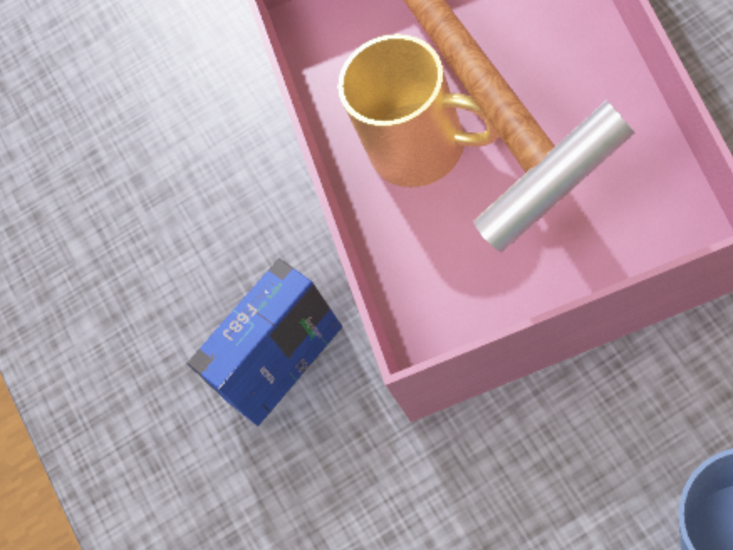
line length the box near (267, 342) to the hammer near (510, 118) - 214mm
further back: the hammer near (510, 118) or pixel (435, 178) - Pixel (435, 178)
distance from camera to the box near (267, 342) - 814mm
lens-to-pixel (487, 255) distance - 877mm
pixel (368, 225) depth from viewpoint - 911mm
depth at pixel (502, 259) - 873mm
